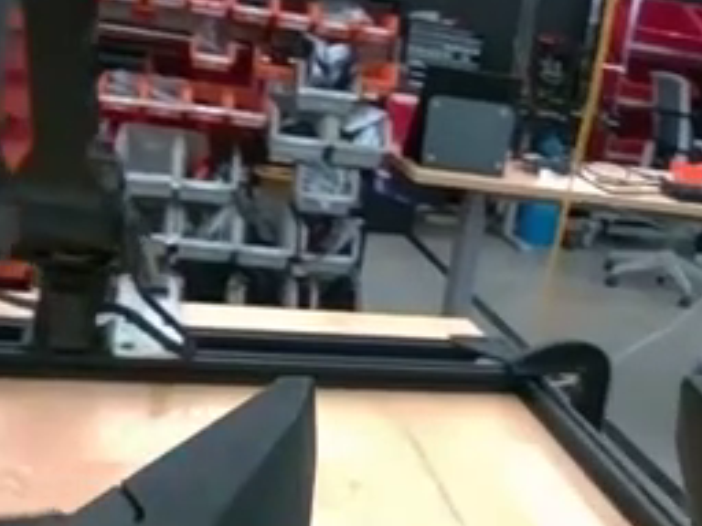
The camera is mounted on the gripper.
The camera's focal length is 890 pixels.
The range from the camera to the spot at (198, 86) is 229.2 cm.
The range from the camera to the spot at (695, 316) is 389.2 cm.
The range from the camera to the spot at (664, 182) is 273.6 cm.
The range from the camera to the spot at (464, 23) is 498.9 cm.
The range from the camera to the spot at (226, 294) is 237.4 cm.
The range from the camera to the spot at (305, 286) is 240.4 cm.
